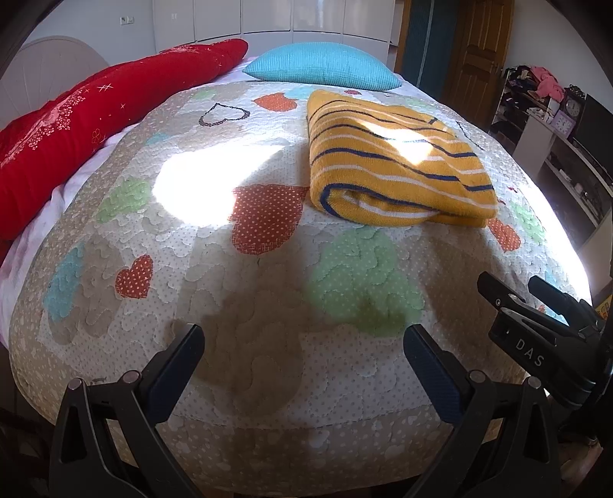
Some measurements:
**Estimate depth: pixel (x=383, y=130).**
214 millimeters.

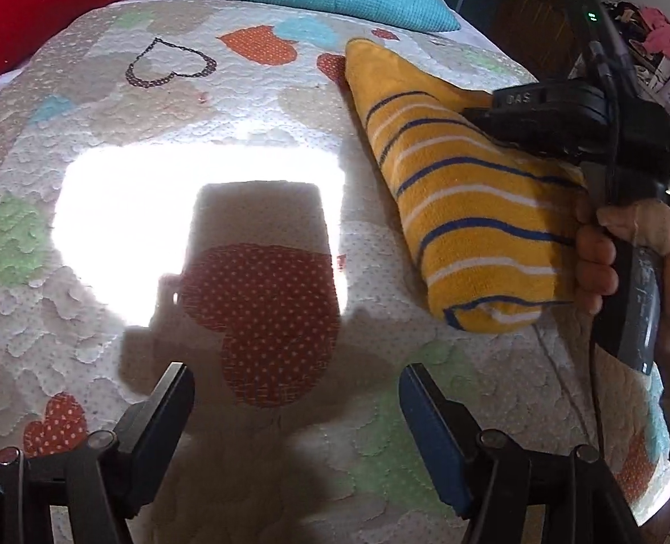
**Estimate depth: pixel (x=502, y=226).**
171 millimeters.

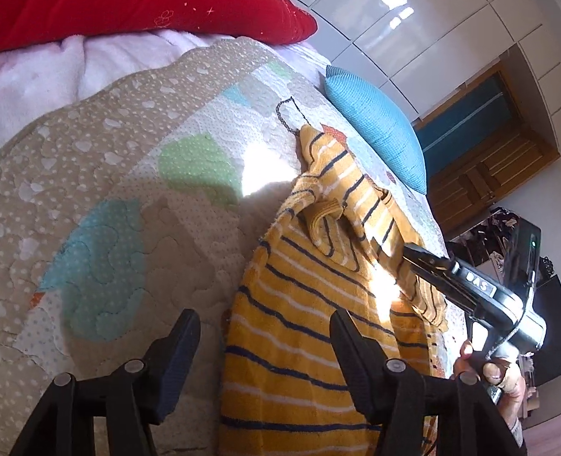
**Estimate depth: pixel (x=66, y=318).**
93 millimeters.

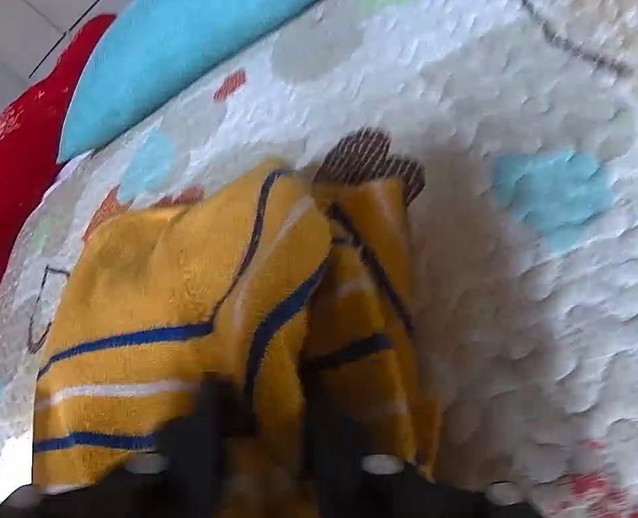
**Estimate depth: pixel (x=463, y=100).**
211 millimeters.

